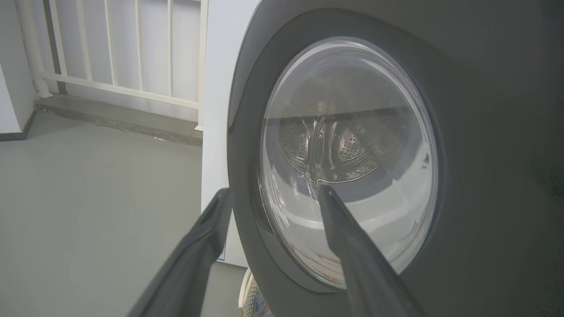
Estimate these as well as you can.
Estimate, in the real 3D scene, the distance from the point at [58, 43] to the point at [211, 114]. (in millimetres) Just the number. -> 1432
In this photo, does the point at [168, 60] lie less than 2000 millimeters from the point the shot was taken from? Reply YES or NO. -> YES
Please report the distance between the lens and the point at [227, 255]. (in millimetres) Just the number. -> 588
checking depth order, the point at [86, 203] or the point at [211, 114] nearer the camera? -> point at [211, 114]
Looking at this photo, what's the depth of the point at [131, 116], in millimetres? Just the number. -> 1306
I want to know how far the point at [167, 91] is from the camera. (in millimetres) Just the number. -> 1248
Compute the depth of the point at [58, 43] in camera coordinates. (in millimetres) Just the number. -> 1165
